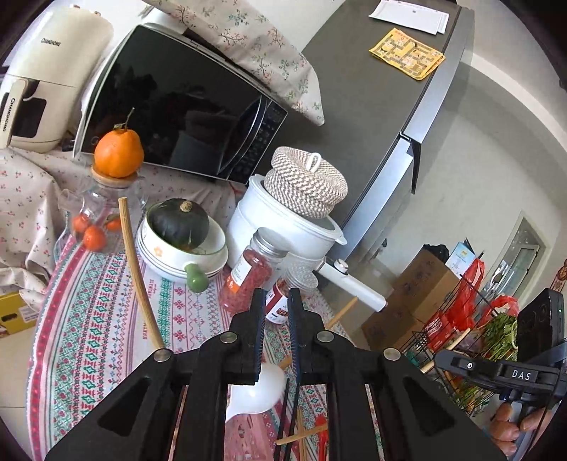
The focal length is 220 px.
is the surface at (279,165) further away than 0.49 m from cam nope
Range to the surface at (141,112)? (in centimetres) 29.1
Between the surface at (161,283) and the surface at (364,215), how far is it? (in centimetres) 55.4
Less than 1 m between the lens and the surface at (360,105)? yep
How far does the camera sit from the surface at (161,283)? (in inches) 12.6
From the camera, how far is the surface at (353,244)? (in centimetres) 62.8
